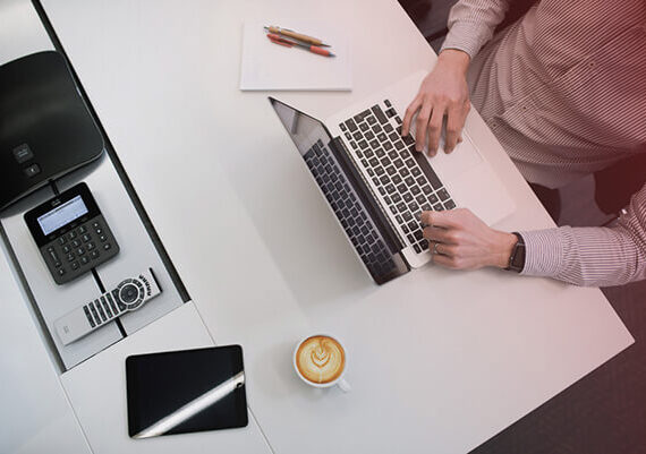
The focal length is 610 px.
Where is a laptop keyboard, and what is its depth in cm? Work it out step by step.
Location: (396, 170)
Edges: (363, 112), (427, 247)
Size in the image = √((427 − 363)² + (247 − 112)²) = 149 px
Real size ≈ 28.3 cm
Distance from the camera = focal length × real size / size in the image = 610 × 28.3 / 149 = 115.9 cm
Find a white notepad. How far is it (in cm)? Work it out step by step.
Location: (295, 60)
Edges: (243, 59), (350, 61)
Size in the image = √((350 − 243)² + (61 − 59)²) = 107 px
Real size ≈ 21.8 cm
Distance from the camera = focal length × real size / size in the image = 610 × 21.8 / 107 = 124.3 cm
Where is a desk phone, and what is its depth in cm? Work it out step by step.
Location: (71, 233)
Edges: (58, 195), (84, 273)
Size in the image = √((84 − 58)² + (273 − 195)²) = 82 px
Real size ≈ 15.7 cm
Distance from the camera = focal length × real size / size in the image = 610 × 15.7 / 82 = 116.8 cm
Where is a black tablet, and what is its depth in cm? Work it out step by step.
Location: (186, 391)
Edges: (128, 400), (244, 383)
Size in the image = √((244 − 128)² + (400 − 383)²) = 117 px
Real size ≈ 21.2 cm
Distance from the camera = focal length × real size / size in the image = 610 × 21.2 / 117 = 110.5 cm
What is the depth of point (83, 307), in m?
1.143
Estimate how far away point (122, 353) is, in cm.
112.9
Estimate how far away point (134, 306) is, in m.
1.136
